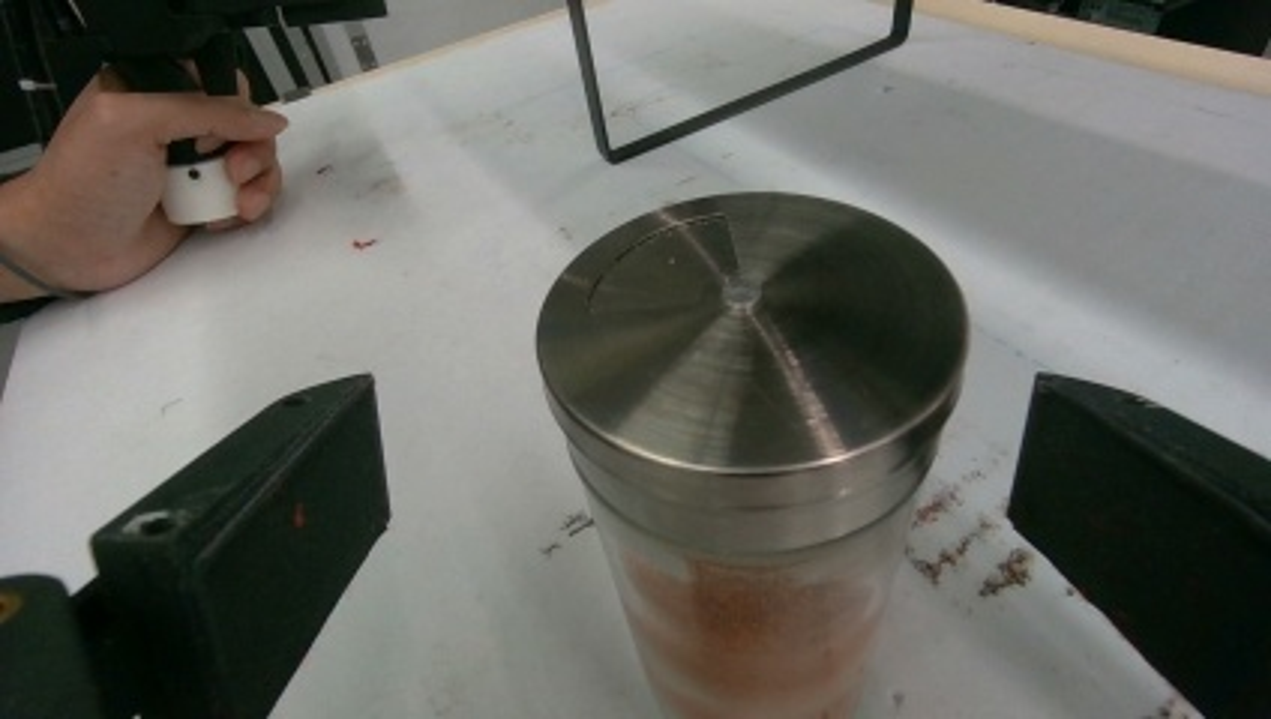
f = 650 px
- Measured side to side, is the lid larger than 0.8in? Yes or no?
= Yes.
